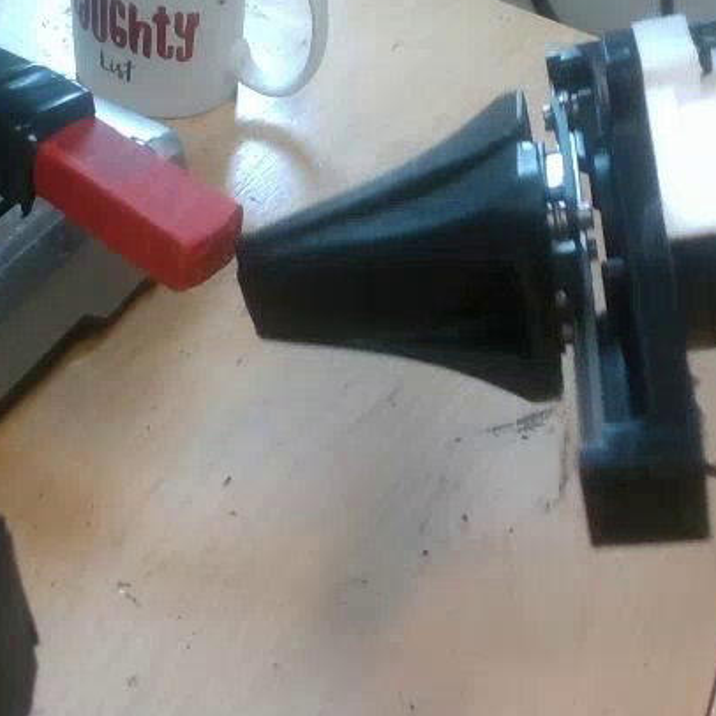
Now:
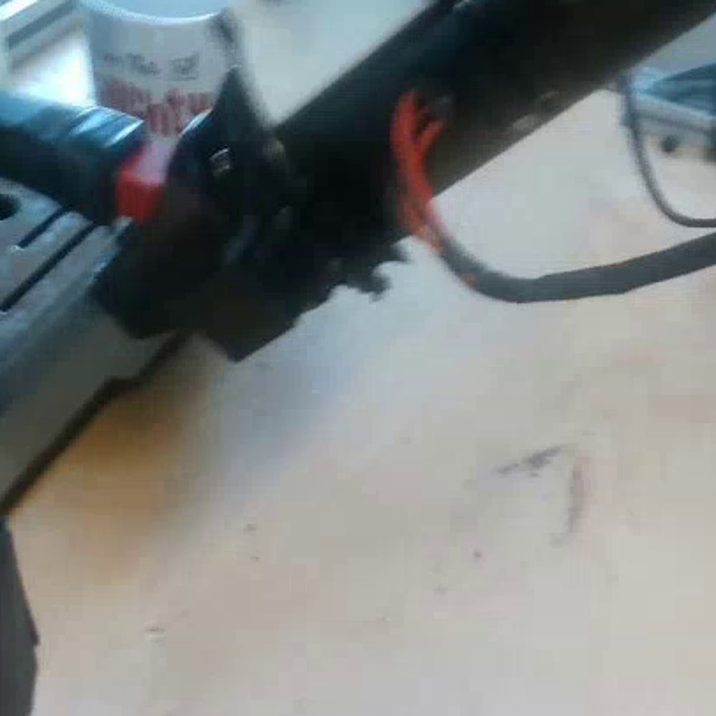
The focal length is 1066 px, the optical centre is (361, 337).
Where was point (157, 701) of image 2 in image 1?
[125, 660]
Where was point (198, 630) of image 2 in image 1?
[170, 587]
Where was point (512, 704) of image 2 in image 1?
[496, 678]
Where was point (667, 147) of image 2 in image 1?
hidden
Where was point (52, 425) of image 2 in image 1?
[21, 363]
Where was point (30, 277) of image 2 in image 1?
[2, 204]
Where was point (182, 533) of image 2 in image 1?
[156, 483]
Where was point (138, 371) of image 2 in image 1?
[113, 310]
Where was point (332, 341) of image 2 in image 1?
hidden
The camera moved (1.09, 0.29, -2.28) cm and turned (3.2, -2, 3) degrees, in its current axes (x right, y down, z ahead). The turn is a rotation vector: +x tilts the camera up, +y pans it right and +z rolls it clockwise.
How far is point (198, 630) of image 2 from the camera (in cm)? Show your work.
Match in image 1: (170, 587)
Lens distortion: small
Corrected for the turn = (170, 587) rotated by (-3.2, 2, -3) degrees = (221, 658)
Shift in y = 658 - 630 = 28 px
Pixels from centre = 658 - 337 = 321 px
Depth = (focal length * move down - pixels from centre * move ahead) / shift = (1066 * 0.29 - 321 * (-2.28)) / 28 = (309.14 - (-731.88)) / 28 = 1041.02 / 28 = 37.2 cm
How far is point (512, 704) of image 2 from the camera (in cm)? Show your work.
Match in image 1: (496, 678)
Lens distortion: small
Corrected for the turn = (496, 678) rotated by (-3.2, 2, -3) degrees = (557, 738)
Shift in x = 557 - 512 = 45 px
Pixels from centre = 557 - 361 = 196 px
Depth = (focal length * move right - pixels from centre * move ahead) / shift = (1066 * 1.09 - 196 * (-2.28)) / 45 = (1161.94 - (-446.88)) / 45 = 1608.82 / 45 = 35.8 cm
